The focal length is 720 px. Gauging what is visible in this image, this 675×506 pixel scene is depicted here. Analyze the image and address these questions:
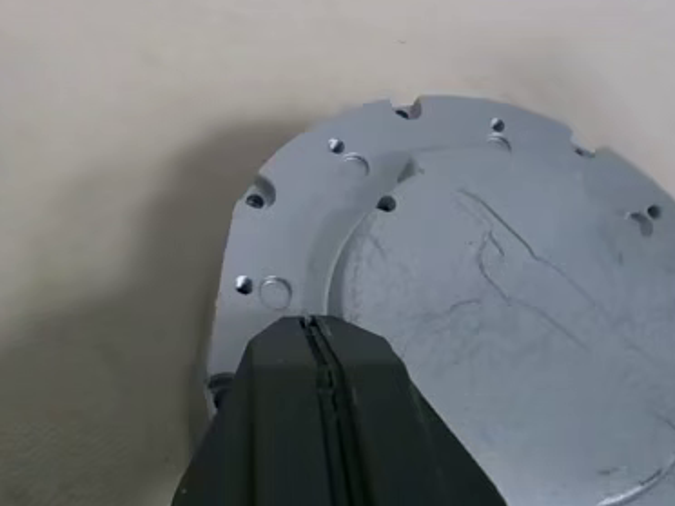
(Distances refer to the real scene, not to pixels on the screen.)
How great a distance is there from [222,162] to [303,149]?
0.027 m

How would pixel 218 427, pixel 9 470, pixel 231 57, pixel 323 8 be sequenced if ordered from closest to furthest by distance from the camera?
pixel 218 427 → pixel 9 470 → pixel 231 57 → pixel 323 8

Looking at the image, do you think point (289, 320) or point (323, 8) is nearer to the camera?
point (289, 320)

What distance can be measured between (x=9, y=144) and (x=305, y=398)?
8.1 cm

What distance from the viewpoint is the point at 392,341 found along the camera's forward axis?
108mm

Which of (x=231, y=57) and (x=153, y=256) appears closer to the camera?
(x=153, y=256)

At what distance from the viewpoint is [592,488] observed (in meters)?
0.107

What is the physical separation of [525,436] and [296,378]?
4.9 centimetres

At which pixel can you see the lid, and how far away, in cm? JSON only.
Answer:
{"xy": [538, 334], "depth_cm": 11.7}

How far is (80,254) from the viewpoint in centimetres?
12.0

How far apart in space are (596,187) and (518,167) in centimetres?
1.6

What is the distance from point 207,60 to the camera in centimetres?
15.5

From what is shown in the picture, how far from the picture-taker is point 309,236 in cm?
11.6

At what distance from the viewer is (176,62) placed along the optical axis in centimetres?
14.9

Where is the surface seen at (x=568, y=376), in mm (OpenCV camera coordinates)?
(35, 19, 115)

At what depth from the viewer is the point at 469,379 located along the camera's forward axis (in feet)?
0.358

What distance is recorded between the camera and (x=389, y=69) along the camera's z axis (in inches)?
7.62

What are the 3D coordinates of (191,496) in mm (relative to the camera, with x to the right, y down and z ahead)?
(-13, 22, 63)
